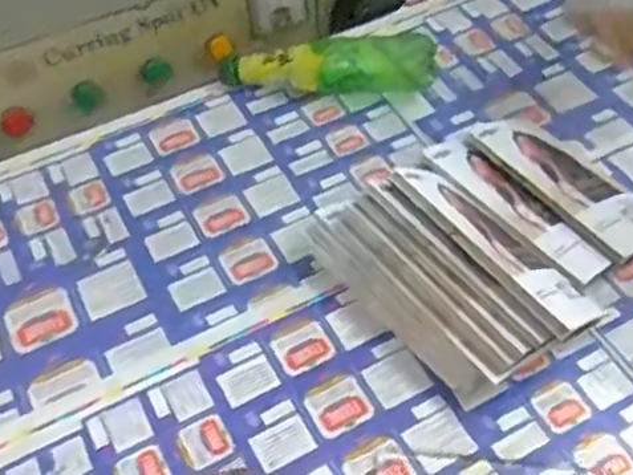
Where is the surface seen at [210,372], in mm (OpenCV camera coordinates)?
(-84, 106, 615)

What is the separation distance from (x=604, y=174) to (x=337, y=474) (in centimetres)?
37.4

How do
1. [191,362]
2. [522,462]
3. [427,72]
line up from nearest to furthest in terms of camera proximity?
[522,462]
[191,362]
[427,72]

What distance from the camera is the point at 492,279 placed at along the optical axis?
1.818 ft

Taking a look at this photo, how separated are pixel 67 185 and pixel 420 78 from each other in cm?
36.4

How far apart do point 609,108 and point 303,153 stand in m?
0.313

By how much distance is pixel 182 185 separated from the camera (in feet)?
2.429

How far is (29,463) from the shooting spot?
0.574 meters

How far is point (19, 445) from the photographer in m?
0.583

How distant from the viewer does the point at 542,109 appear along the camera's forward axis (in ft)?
2.587

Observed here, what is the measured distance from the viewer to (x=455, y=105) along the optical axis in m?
0.789

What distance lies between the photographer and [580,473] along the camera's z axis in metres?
0.547

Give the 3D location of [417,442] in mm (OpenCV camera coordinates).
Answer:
(74, 150, 571)

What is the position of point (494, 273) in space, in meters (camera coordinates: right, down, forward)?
(0.127, 0.026, 0.554)

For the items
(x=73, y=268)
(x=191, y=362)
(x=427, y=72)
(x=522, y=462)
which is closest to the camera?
(x=522, y=462)

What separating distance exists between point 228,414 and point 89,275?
18.6cm

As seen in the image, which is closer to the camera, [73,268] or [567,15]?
[73,268]

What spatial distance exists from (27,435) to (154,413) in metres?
0.095

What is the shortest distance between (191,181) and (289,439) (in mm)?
281

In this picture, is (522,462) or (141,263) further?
(141,263)

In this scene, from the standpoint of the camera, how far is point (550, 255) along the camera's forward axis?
62.0 centimetres

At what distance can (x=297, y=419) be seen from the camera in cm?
58.2

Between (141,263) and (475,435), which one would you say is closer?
(475,435)
